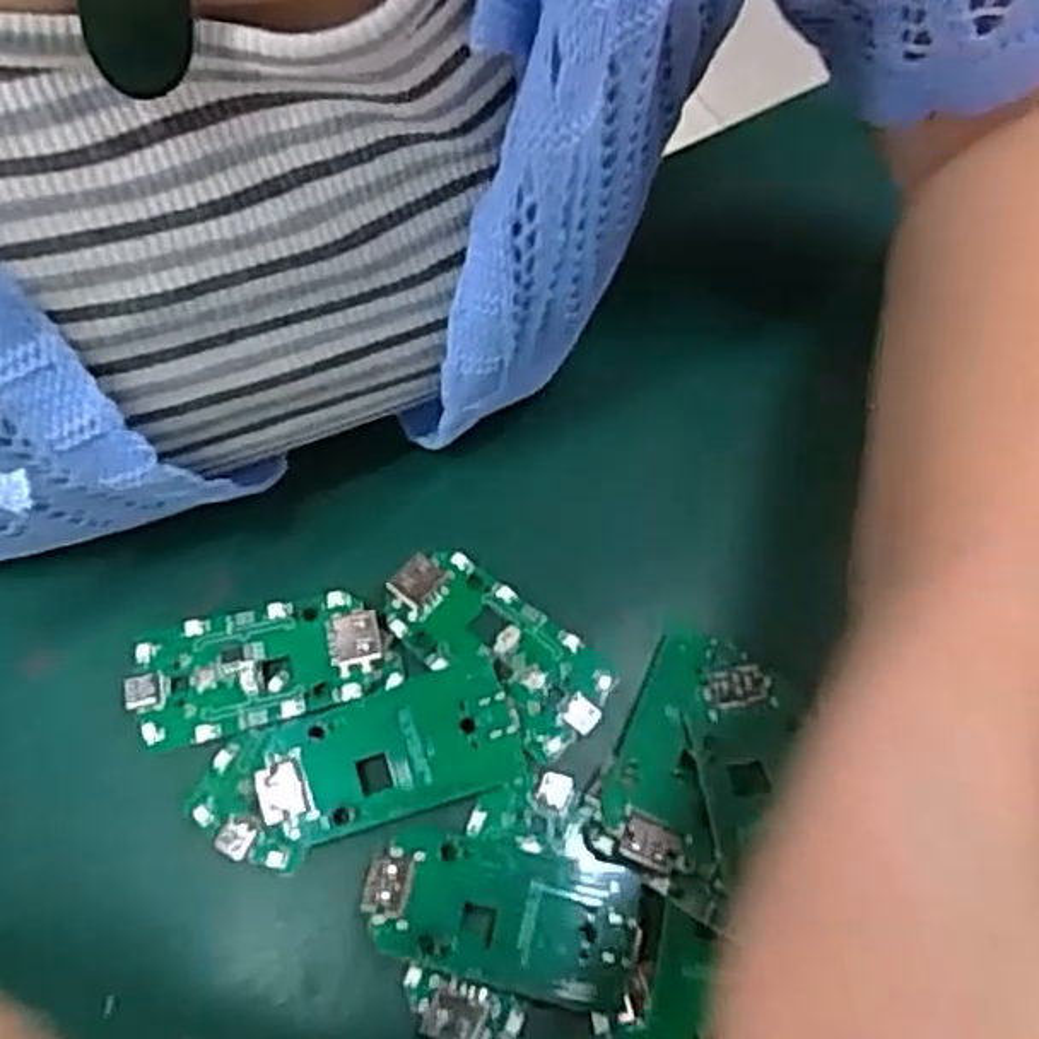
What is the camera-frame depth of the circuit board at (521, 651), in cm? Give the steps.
Edge pixels: (400, 567), (593, 730)
Actual size across the view ≈ 6.5 cm
Size in pixels = √((593 − 400)² + (730 − 567)²) = 253 px
Focal length ≈ 1040 px
Depth = focal length × actual size / size in pixels = 1040 × 6.5 / 253 = 26.7 cm
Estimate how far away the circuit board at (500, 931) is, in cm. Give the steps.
Edge pixels: (365, 874), (639, 946)
Actual size across the view ≈ 6.6 cm
Size in pixels = √((639 − 365)² + (946 − 874)²) = 283 px
Depth = focal length × actual size / size in pixels = 1040 × 6.6 / 283 = 24.3 cm
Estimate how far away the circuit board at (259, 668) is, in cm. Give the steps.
Edge pixels: (124, 705), (382, 626)
Actual size across the view ≈ 6.8 cm
Size in pixels = √((382 − 124)² + (705 − 626)²) = 270 px
Depth = focal length × actual size / size in pixels = 1040 × 6.8 / 270 = 26.2 cm
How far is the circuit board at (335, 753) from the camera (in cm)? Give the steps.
Edge pixels: (199, 828), (513, 701)
Actual size across the view ≈ 8.2 cm
Size in pixels = √((513 − 199)² + (828 − 701)²) = 339 px
Depth = focal length × actual size / size in pixels = 1040 × 8.2 / 339 = 25.2 cm
